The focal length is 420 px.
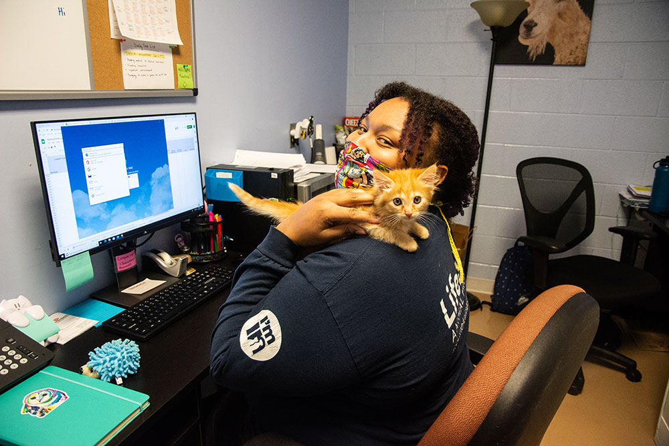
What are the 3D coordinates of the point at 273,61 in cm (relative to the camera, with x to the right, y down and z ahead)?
(-34, -89, 231)

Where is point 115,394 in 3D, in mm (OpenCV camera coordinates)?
(-463, 362, 887)

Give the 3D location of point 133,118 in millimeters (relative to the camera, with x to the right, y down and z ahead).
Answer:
(-621, -325, 1298)

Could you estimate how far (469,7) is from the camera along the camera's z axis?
9.27ft

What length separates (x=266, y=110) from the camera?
90.9 inches

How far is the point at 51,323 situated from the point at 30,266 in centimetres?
21

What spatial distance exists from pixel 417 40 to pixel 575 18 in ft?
3.24

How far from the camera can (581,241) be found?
258 centimetres

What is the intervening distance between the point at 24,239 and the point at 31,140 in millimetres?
274

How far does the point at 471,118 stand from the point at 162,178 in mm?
2304

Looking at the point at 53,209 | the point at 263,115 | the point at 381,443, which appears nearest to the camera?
the point at 381,443

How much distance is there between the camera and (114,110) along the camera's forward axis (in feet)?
4.65

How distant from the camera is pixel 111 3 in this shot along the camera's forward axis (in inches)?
52.5

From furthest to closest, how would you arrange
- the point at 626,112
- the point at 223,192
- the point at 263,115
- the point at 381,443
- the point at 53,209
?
the point at 626,112 → the point at 263,115 → the point at 223,192 → the point at 53,209 → the point at 381,443

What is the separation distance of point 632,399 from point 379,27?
281 centimetres

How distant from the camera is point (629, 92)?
2664 millimetres

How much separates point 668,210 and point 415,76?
178cm

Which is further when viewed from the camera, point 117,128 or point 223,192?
point 223,192

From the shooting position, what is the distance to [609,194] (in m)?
2.83

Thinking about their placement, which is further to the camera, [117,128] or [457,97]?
[457,97]

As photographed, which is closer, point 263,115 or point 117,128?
point 117,128

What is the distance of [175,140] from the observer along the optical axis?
149 centimetres

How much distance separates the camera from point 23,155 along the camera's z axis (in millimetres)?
1148
